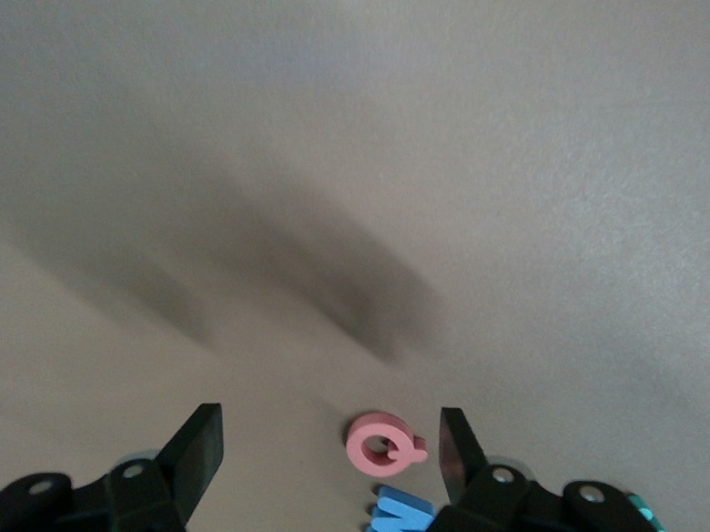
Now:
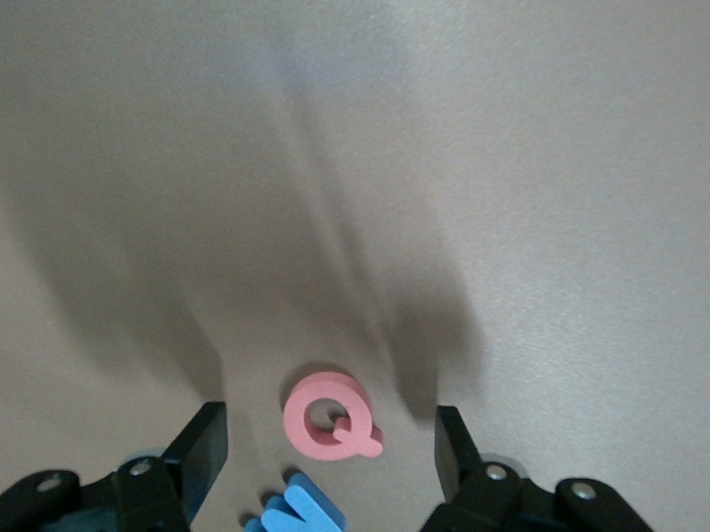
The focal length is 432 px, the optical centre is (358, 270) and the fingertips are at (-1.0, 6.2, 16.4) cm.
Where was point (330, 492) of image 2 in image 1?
[412, 490]
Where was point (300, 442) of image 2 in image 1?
[368, 470]
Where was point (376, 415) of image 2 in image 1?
[413, 428]
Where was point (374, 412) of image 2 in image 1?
[410, 428]
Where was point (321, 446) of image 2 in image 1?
[382, 466]
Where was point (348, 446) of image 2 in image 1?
[402, 460]
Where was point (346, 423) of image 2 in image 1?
[393, 446]
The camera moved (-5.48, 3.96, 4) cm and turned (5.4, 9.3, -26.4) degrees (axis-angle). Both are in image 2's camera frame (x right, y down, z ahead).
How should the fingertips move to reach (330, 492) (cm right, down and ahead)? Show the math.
Same point in image 1: (412, 490)
Lens distortion: small
With the camera's turn undone = (412, 490) rotated by (-5.4, -9.3, 26.4) degrees = (225, 531)
Disparity in x = 225 − 330 = -105 px
Pixels from centre = 225 − 358 = -133 px
Depth = (focal length × move right − pixels from centre × move ahead) / disparity = (432 × (-5.48) − (-133) × 4) / (-105) = (-2367.36 − (-532)) / (-105) = -1835.36 / (-105) = 17.5 cm
Right of the camera = (x − centre x) × depth / focal length = (330 − 358) × 17.5 / 432 = -1.1 cm
Down from the camera = (y − centre y) × depth / focal length = (492 − 270) × 17.5 / 432 = 9.0 cm
Offset = (right, down, depth) − fingertips = (-1.1, 9.0, 17.5) − (-1.0, 6.2, 16.4) = (-0.1, 2.8, 1.1) cm
Is that point where the fingertips would close? no
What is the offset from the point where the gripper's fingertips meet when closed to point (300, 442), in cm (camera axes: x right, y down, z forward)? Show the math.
Same point in image 1: (368, 470)
Lens distortion: small
With the camera's turn undone = (368, 470) rotated by (-5.4, -9.3, 26.4) degrees = (191, 492)
Disparity in x = 191 − 300 = -109 px
Pixels from centre = 191 − 358 = -167 px
Depth = (focal length × move right − pixels from centre × move ahead) / disparity = (432 × (-5.48) − (-167) × 4) / (-109) = (-2367.36 − (-668)) / (-109) = -1699.36 / (-109) = 15.6 cm
Right of the camera = (x − centre x) × depth / focal length = (300 − 358) × 15.6 / 432 = -2.1 cm
Down from the camera = (y − centre y) × depth / focal length = (442 − 270) × 15.6 / 432 = 6.2 cm
Offset = (right, down, depth) − fingertips = (-2.1, 6.2, 15.6) − (-1.0, 6.2, 16.4) = (-1.1, 0.0, -0.8) cm
Is that point where the fingertips would close? yes
